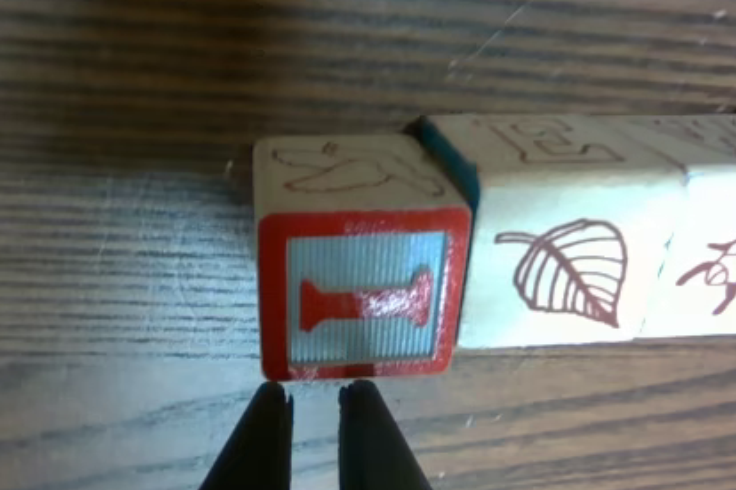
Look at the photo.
Can the hand, opened 62 mm, get around the block at (363, 215)? (yes/no)
yes
Please tell me the depth of the block at (363, 215) as seen from the camera. Report lengths in millimetres. Just the number.
78
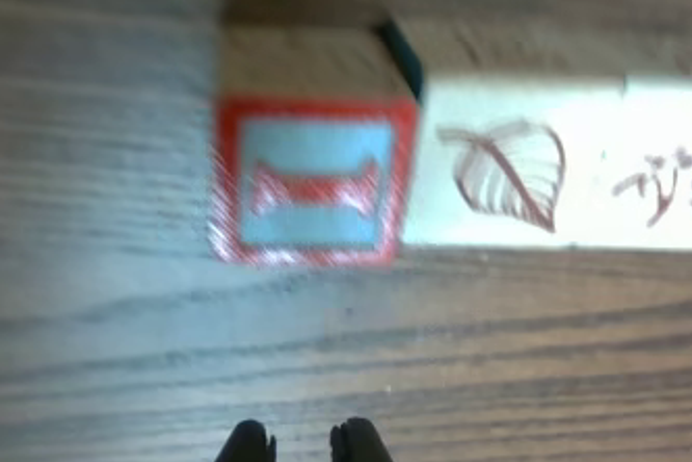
Can the hand, opened 60 mm, get around the red-bordered block? (yes/no)
yes
Please tell me the depth of the red-bordered block as seen from the camera. Report lengths in millimetres. Just the number.
99
